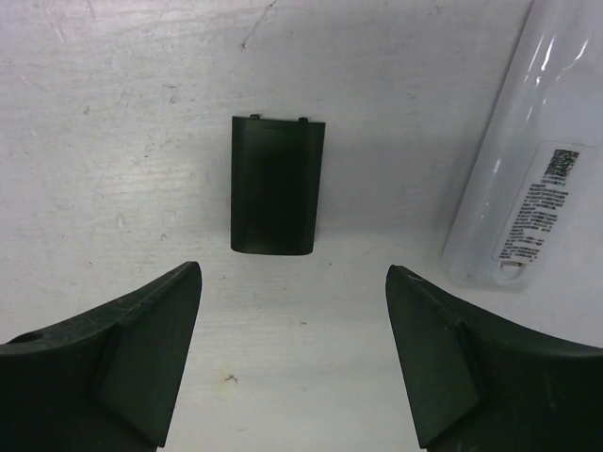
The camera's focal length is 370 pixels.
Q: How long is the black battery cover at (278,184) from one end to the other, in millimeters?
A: 62mm.
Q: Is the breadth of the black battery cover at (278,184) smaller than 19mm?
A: No.
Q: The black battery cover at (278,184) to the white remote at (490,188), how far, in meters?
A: 0.091m.
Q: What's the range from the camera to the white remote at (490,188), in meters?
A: 0.159m.
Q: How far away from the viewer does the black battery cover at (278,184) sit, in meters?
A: 0.162m.
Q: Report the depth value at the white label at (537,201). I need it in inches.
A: 6.2in.
